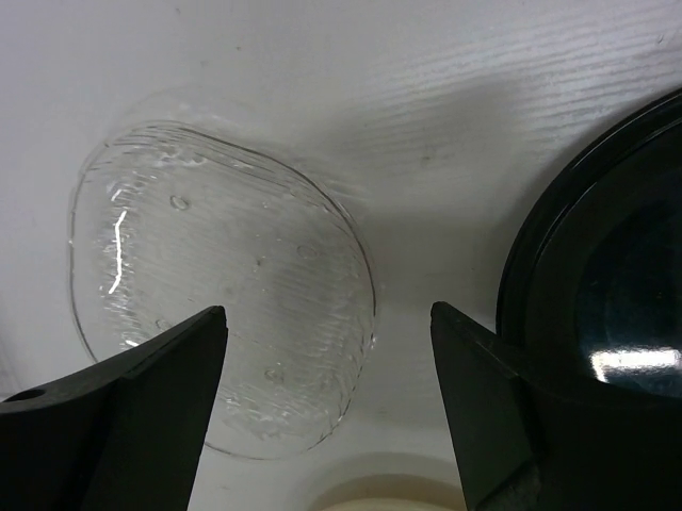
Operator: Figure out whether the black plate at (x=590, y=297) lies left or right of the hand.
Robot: right
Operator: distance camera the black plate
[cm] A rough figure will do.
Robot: 14
